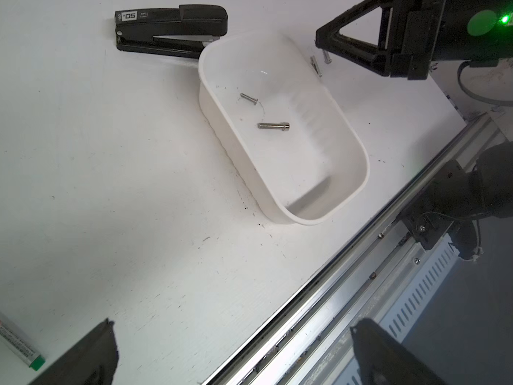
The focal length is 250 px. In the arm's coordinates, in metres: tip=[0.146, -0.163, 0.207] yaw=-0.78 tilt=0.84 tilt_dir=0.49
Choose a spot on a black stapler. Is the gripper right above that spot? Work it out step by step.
Black stapler: at (172, 32)
Spot straight below the gripper: (183, 297)
Error right in the picture ≈ -0.039 m
Error up in the picture ≈ 0.311 m
Picture right, in the arm's axes = (cos(yaw), sin(yaw)) = (cos(-0.78), sin(-0.78)) = (0.711, -0.703)
Picture up, in the arm's axes = (-sin(yaw), cos(yaw)) = (0.703, 0.711)
Move = error right × picture right + error up × picture up = -0.039 × (0.711, -0.703) + 0.311 × (0.703, 0.711) = (0.191, 0.249) m
New position = tip + move = (0.146, -0.163) + (0.191, 0.249) = (0.337, 0.086) m
Length of the move = √(0.191² + 0.249²) = 0.314 m
Lined up (within 0.02 m)? 0.314 ≥ 0.02, so no
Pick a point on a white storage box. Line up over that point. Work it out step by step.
White storage box: at (304, 166)
Spot straight below the gripper: (183, 297)
Error right in the picture ≈ 0.167 m
Error up in the picture ≈ 0.168 m
Picture right, in the arm's axes = (cos(yaw), sin(yaw)) = (cos(-0.78), sin(-0.78)) = (0.711, -0.703)
Picture up, in the arm's axes = (-sin(yaw), cos(yaw)) = (0.703, 0.711)
Move = error right × picture right + error up × picture up = 0.167 × (0.711, -0.703) + 0.168 × (0.703, 0.711) = (0.237, 0.002) m
New position = tip + move = (0.146, -0.163) + (0.237, 0.002) = (0.383, -0.161) m
Length of the move = √(0.237² + 0.002²) = 0.237 m
Lined up before moving (within 0.02 m)? 0.237 ≥ 0.02, so no
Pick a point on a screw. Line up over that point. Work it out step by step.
Screw: at (284, 127)
Spot straight below the gripper: (183, 297)
Error right in the picture ≈ 0.136 m
Error up in the picture ≈ 0.224 m
Picture right, in the arm's axes = (cos(yaw), sin(yaw)) = (cos(-0.78), sin(-0.78)) = (0.711, -0.703)
Picture up, in the arm's axes = (-sin(yaw), cos(yaw)) = (0.703, 0.711)
Move = error right × picture right + error up × picture up = 0.136 × (0.711, -0.703) + 0.224 × (0.703, 0.711) = (0.254, 0.064) m
New position = tip + move = (0.146, -0.163) + (0.254, 0.064) = (0.400, -0.099) m
Length of the move = √(0.254² + 0.064²) = 0.262 m
Lined up before moving (within 0.02 m)? 0.262 ≥ 0.02, so no
